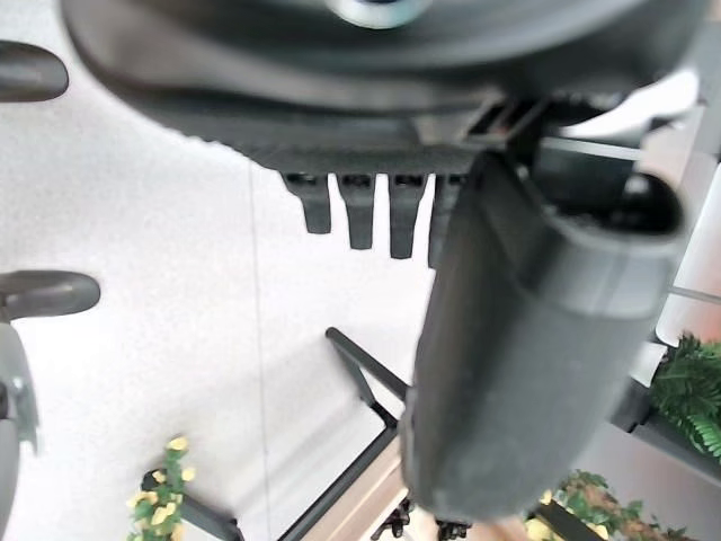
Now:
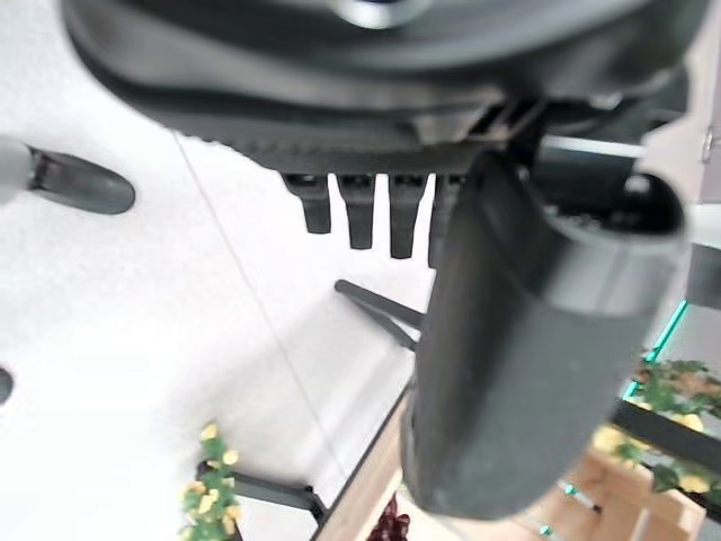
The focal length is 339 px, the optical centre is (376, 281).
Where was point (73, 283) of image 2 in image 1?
[113, 275]
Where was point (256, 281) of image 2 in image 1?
[263, 312]
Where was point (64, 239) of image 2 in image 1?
[123, 236]
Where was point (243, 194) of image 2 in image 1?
[282, 238]
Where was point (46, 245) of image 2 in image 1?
[105, 237]
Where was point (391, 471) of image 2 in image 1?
[366, 518]
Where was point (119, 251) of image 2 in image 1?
[164, 259]
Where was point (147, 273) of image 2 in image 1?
[178, 283]
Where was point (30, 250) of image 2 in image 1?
[89, 238]
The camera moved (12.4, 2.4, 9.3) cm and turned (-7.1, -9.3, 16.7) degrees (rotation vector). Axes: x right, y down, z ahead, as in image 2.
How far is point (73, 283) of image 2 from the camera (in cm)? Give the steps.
Same point in image 1: (113, 275)
Lens distortion: small
With the camera's turn undone = (113, 275) rotated by (7.1, 9.3, -16.7) degrees = (194, 297)
Shift in x = 194 - 73 = 121 px
Pixels from centre = 194 - 376 = -182 px
Depth = (focal length × move right - pixels from centre × move ahead) / shift = (339 × 12.4 - (-182) × 9.3) / 121 = (4203.6 - (-1692.6)) / 121 = 5896.2 / 121 = 48.7 cm
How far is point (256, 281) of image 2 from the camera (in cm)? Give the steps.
Same point in image 1: (263, 312)
Lens distortion: small
With the camera's turn undone = (263, 312) rotated by (7.1, 9.3, -16.7) degrees = (328, 292)
Shift in x = 328 - 256 = 72 px
Pixels from centre = 328 - 376 = -48 px
Depth = (focal length × move right - pixels from centre × move ahead) / shift = (339 × 12.4 - (-48) × 9.3) / 72 = (4203.6 - (-446.4)) / 72 = 4650 / 72 = 64.6 cm
